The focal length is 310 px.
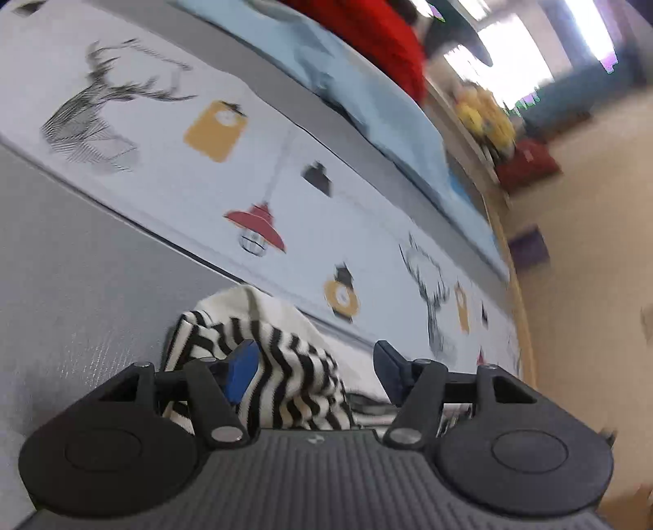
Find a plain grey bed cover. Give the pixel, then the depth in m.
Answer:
[81, 265], 0.188 m

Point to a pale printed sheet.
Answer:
[245, 164]

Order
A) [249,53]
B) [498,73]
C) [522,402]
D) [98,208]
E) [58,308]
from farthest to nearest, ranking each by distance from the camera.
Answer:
[498,73]
[249,53]
[98,208]
[58,308]
[522,402]

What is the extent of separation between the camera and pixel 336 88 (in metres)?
0.554

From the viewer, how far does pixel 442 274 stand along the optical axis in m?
0.635

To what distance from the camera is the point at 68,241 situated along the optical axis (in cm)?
18.4

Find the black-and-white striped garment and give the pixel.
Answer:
(282, 367)

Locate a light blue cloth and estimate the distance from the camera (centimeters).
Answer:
[367, 106], 60.3 centimeters

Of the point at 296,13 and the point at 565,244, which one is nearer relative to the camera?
the point at 296,13

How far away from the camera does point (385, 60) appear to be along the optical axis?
562 millimetres

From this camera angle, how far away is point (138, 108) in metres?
0.264

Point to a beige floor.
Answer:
(591, 244)

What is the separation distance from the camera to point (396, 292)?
47.7 centimetres

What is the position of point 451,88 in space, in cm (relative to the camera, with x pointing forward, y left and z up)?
(135.9, -73.9, 104.3)

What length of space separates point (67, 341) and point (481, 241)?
3.650ft

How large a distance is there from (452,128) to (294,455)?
1.429 metres

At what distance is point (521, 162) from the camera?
1.253m

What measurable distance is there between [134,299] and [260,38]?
1.859 ft

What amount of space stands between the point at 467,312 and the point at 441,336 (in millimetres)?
181

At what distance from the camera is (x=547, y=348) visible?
108.8 centimetres

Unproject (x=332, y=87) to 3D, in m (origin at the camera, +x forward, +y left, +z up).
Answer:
(0.550, -0.027, 0.389)

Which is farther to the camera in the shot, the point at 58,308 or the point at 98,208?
the point at 98,208
